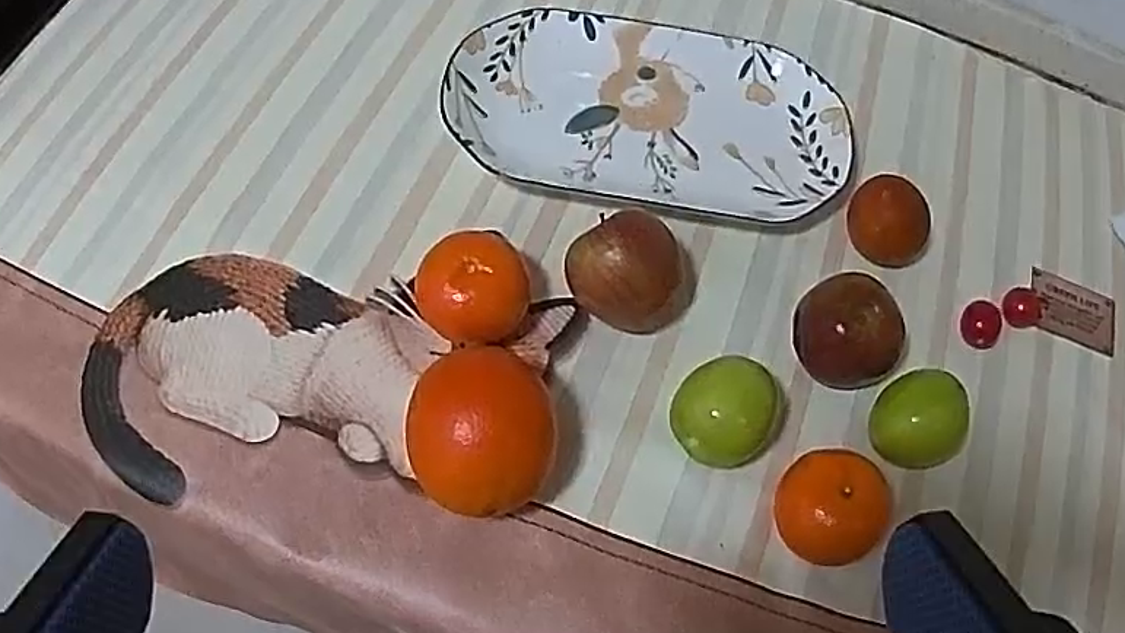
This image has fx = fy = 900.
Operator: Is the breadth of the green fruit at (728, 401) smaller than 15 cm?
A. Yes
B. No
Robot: A.
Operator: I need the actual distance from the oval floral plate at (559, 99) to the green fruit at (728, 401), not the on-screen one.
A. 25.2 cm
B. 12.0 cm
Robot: A.
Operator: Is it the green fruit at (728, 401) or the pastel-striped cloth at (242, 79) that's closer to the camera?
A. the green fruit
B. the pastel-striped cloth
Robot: A.
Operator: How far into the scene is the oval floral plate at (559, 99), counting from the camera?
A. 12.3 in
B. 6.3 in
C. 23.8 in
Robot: C.
